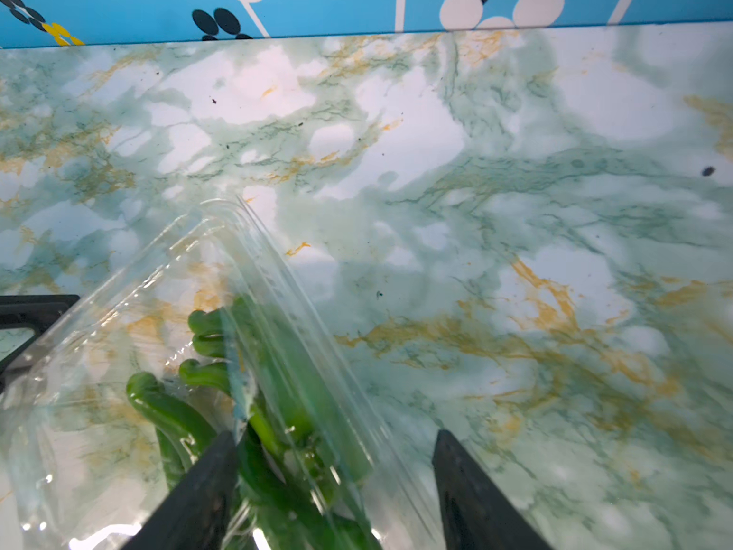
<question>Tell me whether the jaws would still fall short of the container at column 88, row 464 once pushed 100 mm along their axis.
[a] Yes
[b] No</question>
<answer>b</answer>
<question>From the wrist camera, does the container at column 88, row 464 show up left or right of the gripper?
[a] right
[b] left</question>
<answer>b</answer>
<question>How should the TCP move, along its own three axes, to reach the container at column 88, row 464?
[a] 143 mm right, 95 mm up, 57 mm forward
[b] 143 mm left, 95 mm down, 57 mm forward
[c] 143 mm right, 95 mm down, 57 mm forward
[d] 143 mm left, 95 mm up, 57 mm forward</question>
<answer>b</answer>
